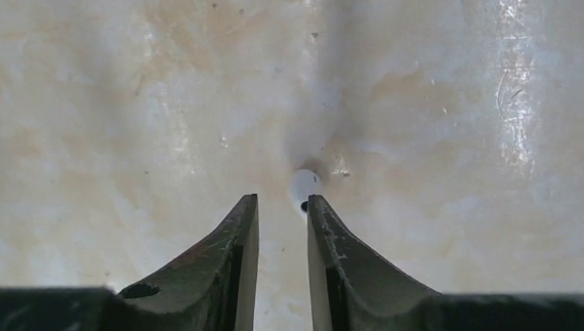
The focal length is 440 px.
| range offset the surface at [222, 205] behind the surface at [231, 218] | 0.080 meters |
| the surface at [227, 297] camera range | 0.077 meters |
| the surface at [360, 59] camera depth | 0.158 meters |
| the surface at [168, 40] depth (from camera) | 0.170 meters |
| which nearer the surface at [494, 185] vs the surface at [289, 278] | the surface at [494, 185] |
